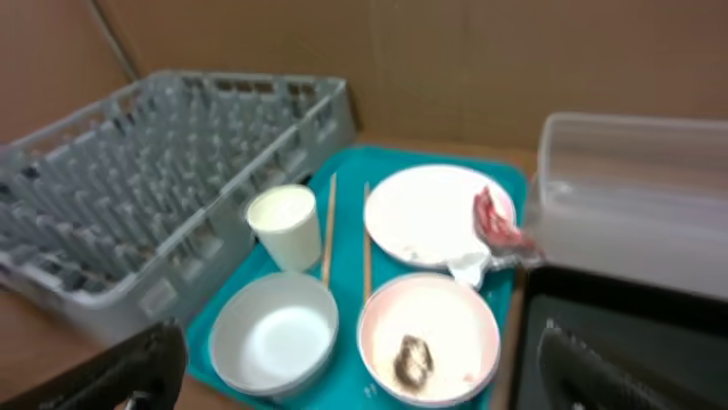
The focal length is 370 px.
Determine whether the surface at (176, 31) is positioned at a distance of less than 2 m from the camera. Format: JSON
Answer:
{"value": true}
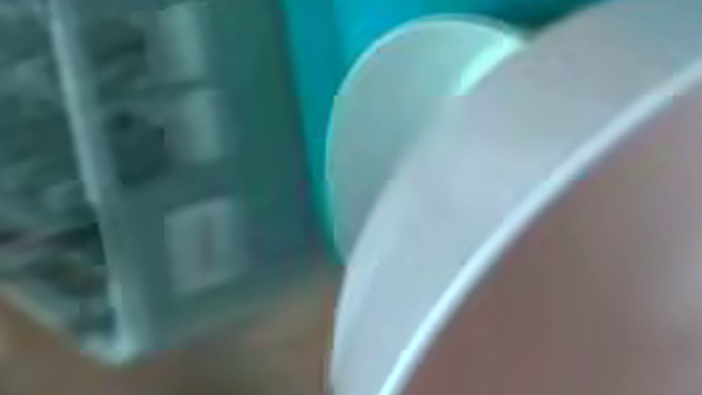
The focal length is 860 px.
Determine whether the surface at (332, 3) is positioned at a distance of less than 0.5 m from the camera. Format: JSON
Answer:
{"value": true}
